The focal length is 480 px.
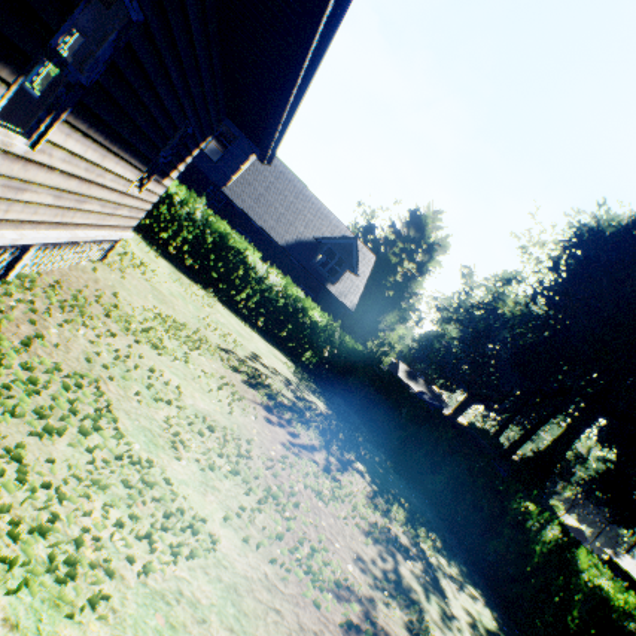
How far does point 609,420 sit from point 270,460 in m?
49.6

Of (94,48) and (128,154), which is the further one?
(128,154)

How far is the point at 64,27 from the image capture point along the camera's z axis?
3.73 metres

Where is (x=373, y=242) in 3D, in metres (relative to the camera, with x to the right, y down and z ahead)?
(7.27, -9.48, 62.57)

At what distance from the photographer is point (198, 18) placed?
581 centimetres

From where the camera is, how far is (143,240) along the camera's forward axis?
17.7 meters

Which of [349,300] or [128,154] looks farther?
[349,300]

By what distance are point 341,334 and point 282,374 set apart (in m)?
6.38

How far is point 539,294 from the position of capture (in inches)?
1833

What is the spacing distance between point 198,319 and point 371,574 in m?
8.94

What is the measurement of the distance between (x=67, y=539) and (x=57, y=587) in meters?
0.45

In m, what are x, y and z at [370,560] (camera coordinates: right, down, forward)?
(0.84, 3.89, 7.19)

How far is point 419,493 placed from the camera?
14.9 m

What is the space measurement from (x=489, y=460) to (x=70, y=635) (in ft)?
52.5

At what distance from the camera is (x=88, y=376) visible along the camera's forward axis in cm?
592

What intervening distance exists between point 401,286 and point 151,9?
207 feet

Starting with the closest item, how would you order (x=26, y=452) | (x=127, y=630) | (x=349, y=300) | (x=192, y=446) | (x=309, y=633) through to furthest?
1. (x=127, y=630)
2. (x=26, y=452)
3. (x=309, y=633)
4. (x=192, y=446)
5. (x=349, y=300)

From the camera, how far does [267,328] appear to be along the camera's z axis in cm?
2026

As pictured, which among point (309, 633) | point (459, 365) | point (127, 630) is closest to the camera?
point (127, 630)

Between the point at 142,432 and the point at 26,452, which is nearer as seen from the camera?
the point at 26,452

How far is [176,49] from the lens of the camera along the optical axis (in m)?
5.91

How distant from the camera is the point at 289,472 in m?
7.81

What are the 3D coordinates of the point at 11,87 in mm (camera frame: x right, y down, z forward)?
(-2142, -1592, 3704)
